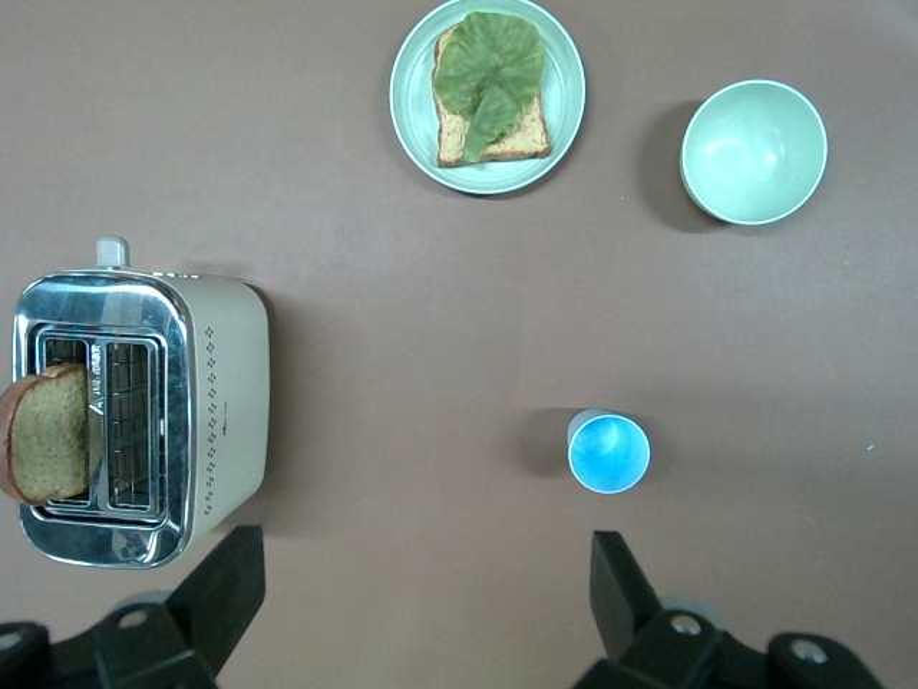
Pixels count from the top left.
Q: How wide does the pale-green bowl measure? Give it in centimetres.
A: 13.5
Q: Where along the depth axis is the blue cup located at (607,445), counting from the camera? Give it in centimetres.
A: 59.0
